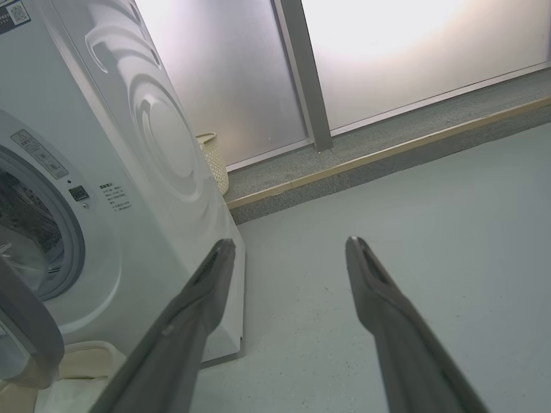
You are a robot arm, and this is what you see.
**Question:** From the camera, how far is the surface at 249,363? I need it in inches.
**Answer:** About 26.1 inches.

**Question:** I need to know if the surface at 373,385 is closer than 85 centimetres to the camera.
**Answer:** Yes.

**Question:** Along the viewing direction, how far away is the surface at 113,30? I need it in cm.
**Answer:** About 51.3 centimetres.

